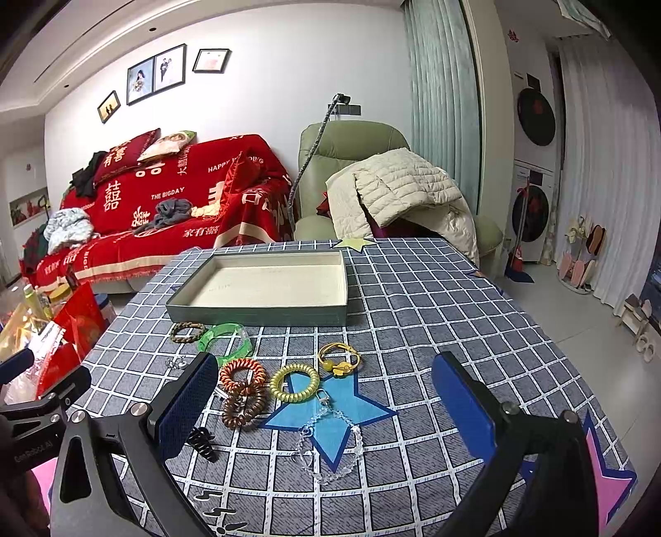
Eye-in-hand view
the spot at pixel (229, 269) vs the spot at pixel (176, 313) nearer camera: spot at pixel (176, 313)
range to the spot at pixel (524, 265) (centimetres): 176
the spot at pixel (334, 131) distance from viewpoint (centimetres): 136
farther object (the spot at pixel (207, 113) | the spot at pixel (439, 141)): spot at pixel (207, 113)
viewer distance to the spot at pixel (134, 171) (centimetres): 150
est. distance the spot at pixel (229, 269) to the spot at pixel (334, 131) (centimetres): 124
